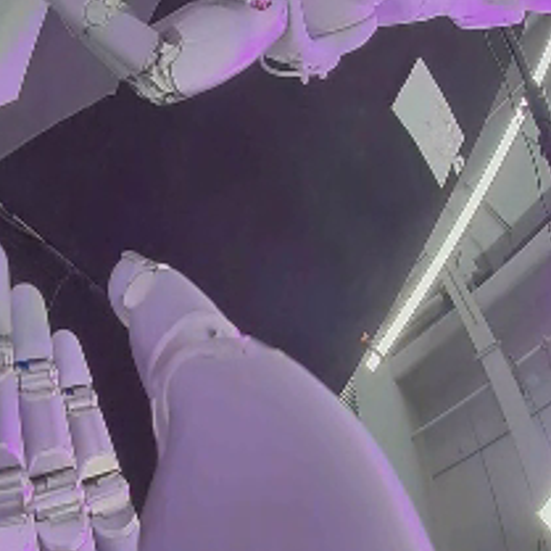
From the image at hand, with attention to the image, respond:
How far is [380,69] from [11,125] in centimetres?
102.4

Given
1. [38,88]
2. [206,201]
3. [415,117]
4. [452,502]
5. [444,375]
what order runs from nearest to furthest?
[38,88] → [206,201] → [415,117] → [452,502] → [444,375]

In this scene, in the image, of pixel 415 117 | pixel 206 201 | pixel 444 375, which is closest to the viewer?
pixel 206 201

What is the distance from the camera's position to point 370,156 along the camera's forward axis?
1105mm

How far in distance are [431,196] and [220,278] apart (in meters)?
0.759

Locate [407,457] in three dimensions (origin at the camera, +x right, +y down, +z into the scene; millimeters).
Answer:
(1099, 1072, 2627)

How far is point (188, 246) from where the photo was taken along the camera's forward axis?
93.7 cm

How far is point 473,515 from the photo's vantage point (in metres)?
2.307

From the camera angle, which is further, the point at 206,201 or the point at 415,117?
the point at 415,117

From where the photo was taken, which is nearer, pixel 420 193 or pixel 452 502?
pixel 420 193

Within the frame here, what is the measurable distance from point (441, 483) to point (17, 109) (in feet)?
10.478

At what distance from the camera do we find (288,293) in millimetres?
1089

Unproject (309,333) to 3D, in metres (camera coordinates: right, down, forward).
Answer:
(0.109, 0.143, 1.132)

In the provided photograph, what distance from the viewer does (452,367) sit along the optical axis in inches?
116.03

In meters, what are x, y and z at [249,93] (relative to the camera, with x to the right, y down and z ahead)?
(-0.053, -0.392, 0.944)

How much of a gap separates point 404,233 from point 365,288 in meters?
0.208

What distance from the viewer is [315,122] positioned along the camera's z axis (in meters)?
1.029

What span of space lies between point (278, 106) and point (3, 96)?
2.598 ft

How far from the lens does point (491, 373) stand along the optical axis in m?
2.340

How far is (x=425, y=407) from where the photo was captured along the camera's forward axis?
3.009 m

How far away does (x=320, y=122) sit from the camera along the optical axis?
3.393 ft

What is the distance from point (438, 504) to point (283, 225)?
2.519 meters
